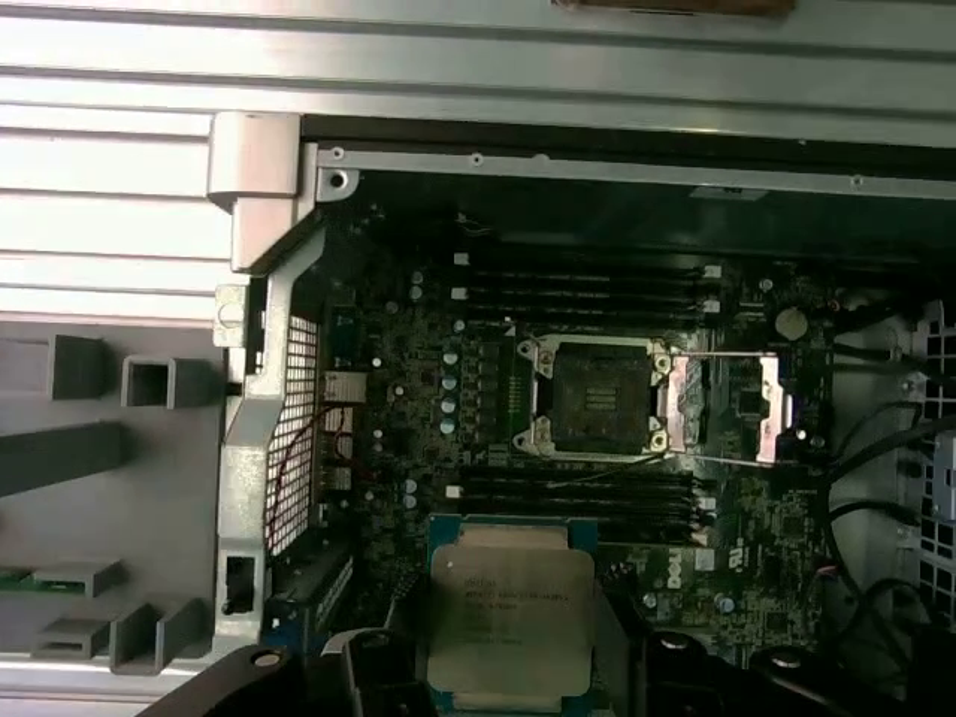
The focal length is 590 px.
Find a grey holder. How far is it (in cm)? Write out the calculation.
Location: (168, 381)
Opposite edges: (123, 380), (211, 384)
Apparent size = √((211 − 123)² + (384 − 380)²) = 88 px
Actual size ≈ 5.0 cm
Depth = focal length × actual size ÷ apparent size = 590 × 5.0 ÷ 88 = 33.5 cm
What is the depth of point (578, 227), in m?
0.32
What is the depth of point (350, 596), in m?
0.34
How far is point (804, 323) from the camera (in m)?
0.35
